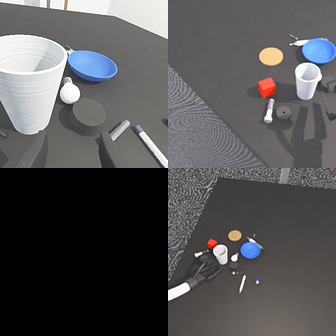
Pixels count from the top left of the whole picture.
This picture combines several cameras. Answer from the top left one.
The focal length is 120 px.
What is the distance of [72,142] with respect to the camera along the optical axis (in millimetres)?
164

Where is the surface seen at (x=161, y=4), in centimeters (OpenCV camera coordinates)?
(49.5, -51.6, 82.3)

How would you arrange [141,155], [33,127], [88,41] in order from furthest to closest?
[88,41], [141,155], [33,127]

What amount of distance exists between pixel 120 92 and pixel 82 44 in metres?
0.248

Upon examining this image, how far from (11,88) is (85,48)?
36.0 cm

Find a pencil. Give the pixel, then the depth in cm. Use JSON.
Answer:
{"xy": [153, 147], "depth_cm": 18.1}

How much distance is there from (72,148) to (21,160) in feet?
0.351

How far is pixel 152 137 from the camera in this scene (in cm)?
20.5

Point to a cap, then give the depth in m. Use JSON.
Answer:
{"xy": [87, 117], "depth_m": 0.167}

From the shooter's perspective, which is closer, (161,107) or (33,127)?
(33,127)

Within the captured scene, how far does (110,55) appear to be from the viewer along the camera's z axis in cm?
42.3

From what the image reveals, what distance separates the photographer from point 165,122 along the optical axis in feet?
0.782

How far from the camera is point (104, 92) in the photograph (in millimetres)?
264

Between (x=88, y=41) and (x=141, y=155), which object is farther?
(x=88, y=41)

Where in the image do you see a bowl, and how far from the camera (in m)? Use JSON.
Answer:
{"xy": [92, 65], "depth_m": 0.328}

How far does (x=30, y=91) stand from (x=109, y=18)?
3.463 feet

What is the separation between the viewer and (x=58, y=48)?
0.131 meters

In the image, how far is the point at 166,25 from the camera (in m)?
0.819

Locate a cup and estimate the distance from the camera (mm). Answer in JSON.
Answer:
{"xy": [25, 88], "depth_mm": 91}

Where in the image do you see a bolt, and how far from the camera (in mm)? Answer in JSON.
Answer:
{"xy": [119, 130], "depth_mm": 185}

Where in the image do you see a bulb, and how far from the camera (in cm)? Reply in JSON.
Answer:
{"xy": [69, 92], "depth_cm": 19.2}

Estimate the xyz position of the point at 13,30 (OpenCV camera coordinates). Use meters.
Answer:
(-0.247, -0.187, 0.400)

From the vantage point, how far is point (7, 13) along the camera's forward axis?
52.9 cm
